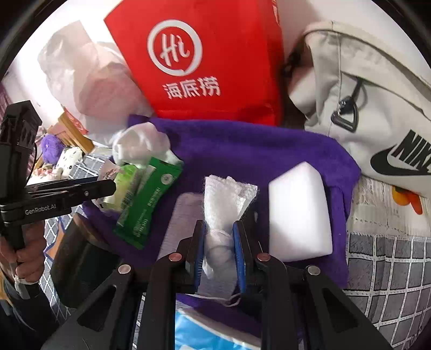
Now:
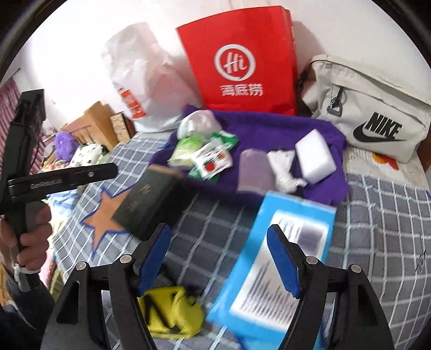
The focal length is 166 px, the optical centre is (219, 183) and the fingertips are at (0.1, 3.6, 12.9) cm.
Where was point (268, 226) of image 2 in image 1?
out of view
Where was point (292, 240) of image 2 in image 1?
out of view
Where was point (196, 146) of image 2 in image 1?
[127, 180]
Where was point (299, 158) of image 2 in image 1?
[271, 212]
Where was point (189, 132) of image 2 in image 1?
[120, 160]
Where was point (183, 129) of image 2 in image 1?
[115, 154]
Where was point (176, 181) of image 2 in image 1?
[89, 245]
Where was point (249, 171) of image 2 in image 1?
[177, 235]
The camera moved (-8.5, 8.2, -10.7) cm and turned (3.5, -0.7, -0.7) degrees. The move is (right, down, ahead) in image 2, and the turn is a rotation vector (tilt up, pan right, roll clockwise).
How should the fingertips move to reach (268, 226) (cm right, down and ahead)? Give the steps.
Match in image 1: out of view, so can't triangulate
Estimated depth ≈ 16.3 cm
Right of the camera ≈ 5.1 cm
Down from the camera ≈ 4.5 cm
Offset = (right, down, depth) - fingertips = (5.1, 4.5, 16.3) - (0.1, 3.6, 12.9) = (5.0, 0.9, 3.4) cm
If I closed now, would that point be between the fingertips? no
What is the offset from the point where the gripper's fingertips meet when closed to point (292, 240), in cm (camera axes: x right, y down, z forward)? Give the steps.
Match in image 1: out of view, so can't triangulate
Estimated depth ≈ 14.6 cm
Right of the camera ≈ 7.2 cm
Down from the camera ≈ 5.6 cm
Offset = (right, down, depth) - fingertips = (7.2, 5.6, 14.6) - (0.1, 3.6, 12.9) = (7.1, 2.0, 1.7) cm
If I closed now, would that point be between the fingertips? no
